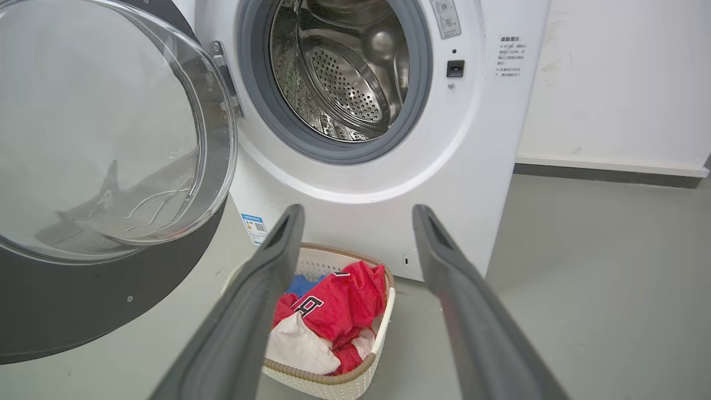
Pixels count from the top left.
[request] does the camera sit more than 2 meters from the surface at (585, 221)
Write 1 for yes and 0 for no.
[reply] 0
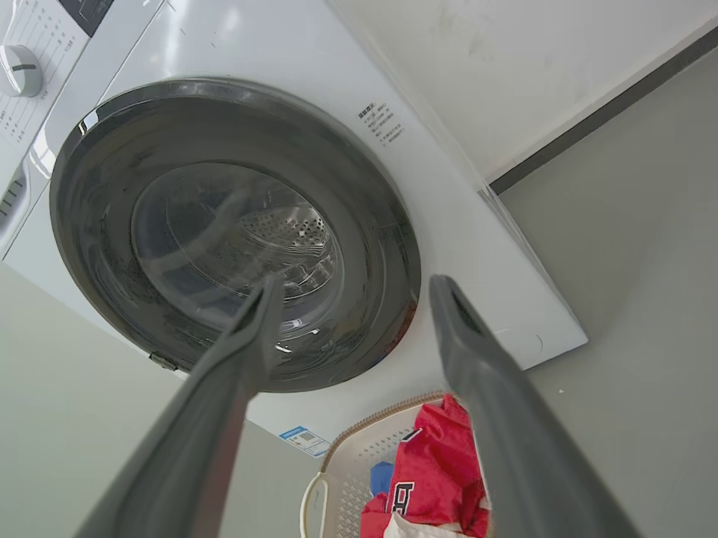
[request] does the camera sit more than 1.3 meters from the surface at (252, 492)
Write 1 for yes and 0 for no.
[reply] 0
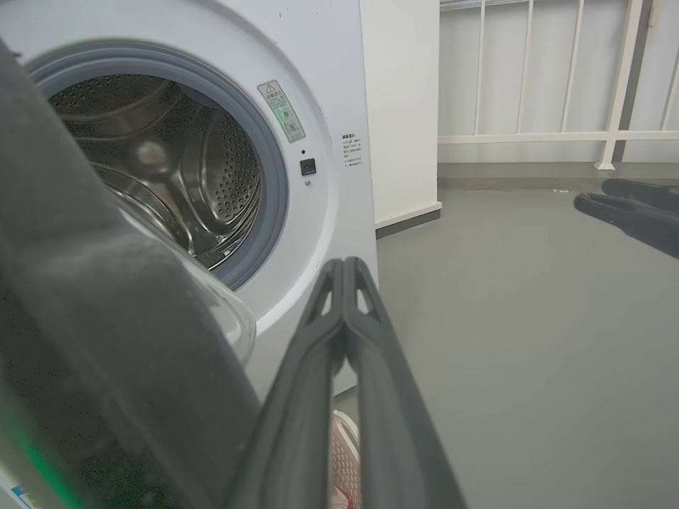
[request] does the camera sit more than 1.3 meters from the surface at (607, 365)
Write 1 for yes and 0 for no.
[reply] 0
